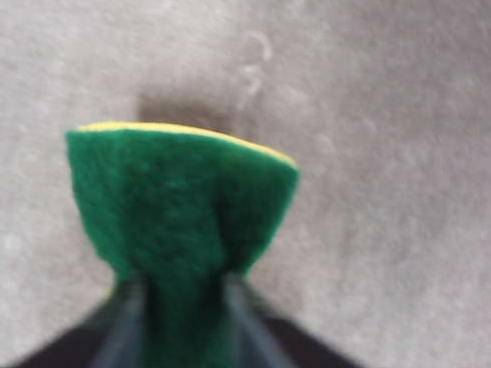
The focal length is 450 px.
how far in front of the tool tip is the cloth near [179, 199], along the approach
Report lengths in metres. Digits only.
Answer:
0.007
